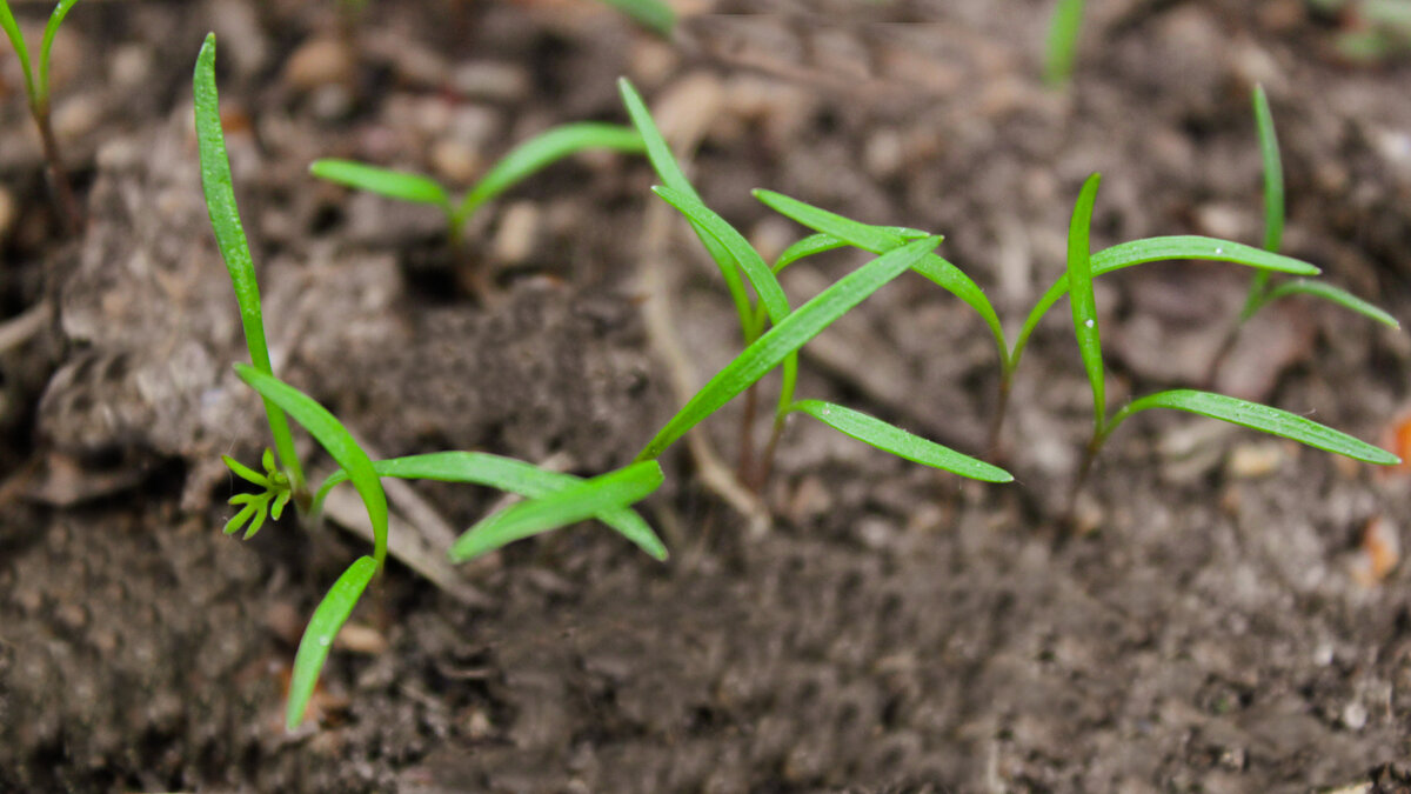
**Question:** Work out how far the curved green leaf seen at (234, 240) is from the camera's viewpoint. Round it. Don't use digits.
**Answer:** Seven centimetres.

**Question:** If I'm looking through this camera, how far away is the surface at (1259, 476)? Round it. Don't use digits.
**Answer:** Ten centimetres.

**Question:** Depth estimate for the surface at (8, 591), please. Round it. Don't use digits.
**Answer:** Eight centimetres.

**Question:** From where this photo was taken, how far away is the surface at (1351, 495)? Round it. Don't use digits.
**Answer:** Ten centimetres.

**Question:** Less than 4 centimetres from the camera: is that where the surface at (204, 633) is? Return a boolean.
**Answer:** False

